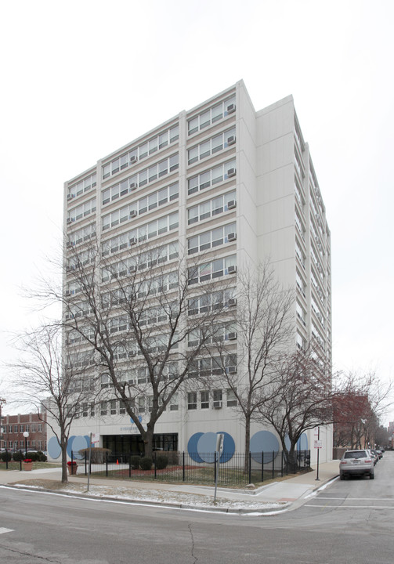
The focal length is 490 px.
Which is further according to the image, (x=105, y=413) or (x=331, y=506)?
(x=105, y=413)

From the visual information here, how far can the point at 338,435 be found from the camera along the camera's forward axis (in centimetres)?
7056

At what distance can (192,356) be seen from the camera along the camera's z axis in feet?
84.5

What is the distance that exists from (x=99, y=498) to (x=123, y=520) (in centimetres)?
561

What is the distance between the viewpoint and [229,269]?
120 feet

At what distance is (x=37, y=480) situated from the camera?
2198cm

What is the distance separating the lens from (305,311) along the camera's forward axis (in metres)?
45.2

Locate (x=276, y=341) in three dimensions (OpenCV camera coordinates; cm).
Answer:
(463, 346, 2852)

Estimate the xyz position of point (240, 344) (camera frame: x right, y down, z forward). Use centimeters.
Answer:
(275, 390, 3055)

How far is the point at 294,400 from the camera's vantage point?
88.0ft

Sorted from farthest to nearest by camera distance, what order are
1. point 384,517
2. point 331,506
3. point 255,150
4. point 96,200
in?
point 96,200
point 255,150
point 331,506
point 384,517

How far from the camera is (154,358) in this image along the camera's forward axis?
89.1 ft

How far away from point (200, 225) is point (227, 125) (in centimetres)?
840

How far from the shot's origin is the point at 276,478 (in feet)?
79.4

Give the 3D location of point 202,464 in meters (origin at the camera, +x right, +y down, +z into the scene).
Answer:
(0.40, 13.25, 35.47)

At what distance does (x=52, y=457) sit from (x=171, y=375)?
23628mm

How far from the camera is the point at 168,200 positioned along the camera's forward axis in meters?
42.8

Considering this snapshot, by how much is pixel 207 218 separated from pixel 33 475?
22527 millimetres

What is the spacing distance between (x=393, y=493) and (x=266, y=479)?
19.9 feet

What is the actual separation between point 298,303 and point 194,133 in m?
17.0

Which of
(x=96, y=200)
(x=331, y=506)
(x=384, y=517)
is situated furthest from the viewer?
(x=96, y=200)

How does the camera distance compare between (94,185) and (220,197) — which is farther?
(94,185)

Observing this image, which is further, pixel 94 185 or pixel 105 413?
pixel 94 185
